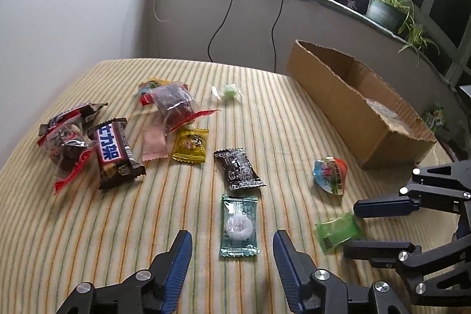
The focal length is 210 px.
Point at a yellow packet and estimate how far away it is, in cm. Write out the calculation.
Pixel: (190, 145)
Endpoints: (174, 143), (205, 146)
Size in the image = √((205 - 174)² + (146 - 143)²) = 31 px
True size ≈ 2.7 cm
Distance from the camera = focal length × true size / size in the image = 210 × 2.7 / 31 = 18.3 cm
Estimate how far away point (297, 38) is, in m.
0.510
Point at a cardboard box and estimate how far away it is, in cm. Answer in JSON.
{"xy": [336, 81], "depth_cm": 22.3}
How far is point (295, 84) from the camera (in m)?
0.313
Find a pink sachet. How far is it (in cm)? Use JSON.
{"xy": [154, 149], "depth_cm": 17.0}
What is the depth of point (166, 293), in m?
0.074
